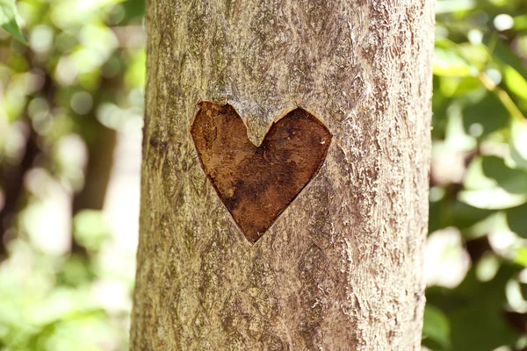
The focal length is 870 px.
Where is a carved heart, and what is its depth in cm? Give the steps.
Location: (259, 165)
Endpoints: (196, 149), (314, 174)
Span in the image = √((314 - 196)² + (174 - 149)²) = 121 px
Actual span ≈ 7.8 cm
Depth = focal length · actual span / span in the image = 870 · 7.8 / 121 = 56.1 cm
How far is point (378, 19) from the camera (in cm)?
56.1
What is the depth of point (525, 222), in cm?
81.2
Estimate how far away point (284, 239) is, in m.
0.562
